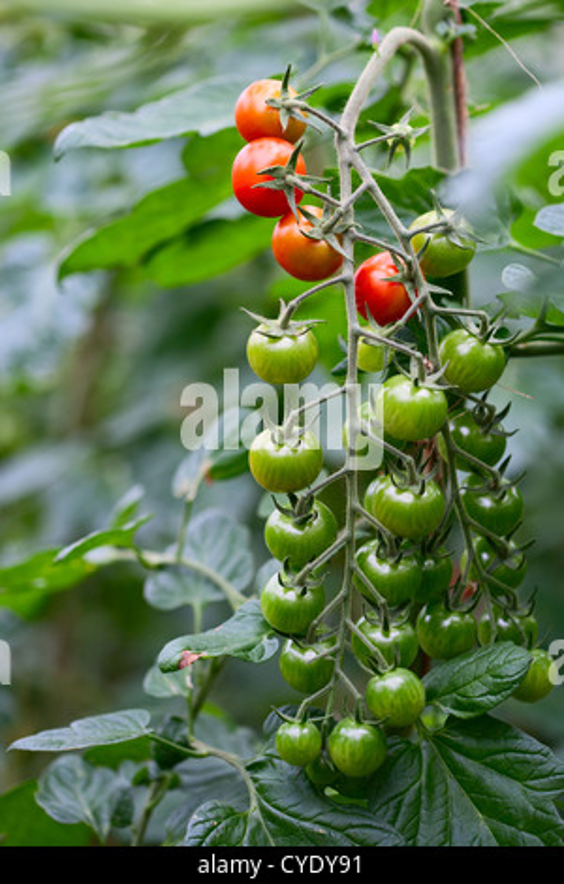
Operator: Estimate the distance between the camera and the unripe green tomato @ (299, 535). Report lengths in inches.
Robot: Its depth is about 18.9 in.
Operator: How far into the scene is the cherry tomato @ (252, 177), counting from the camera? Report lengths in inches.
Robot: The depth is 19.6 in.
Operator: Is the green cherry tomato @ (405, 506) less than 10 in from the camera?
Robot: no
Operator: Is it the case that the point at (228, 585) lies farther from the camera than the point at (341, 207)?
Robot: yes
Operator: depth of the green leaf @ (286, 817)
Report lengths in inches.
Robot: Around 20.2 in.
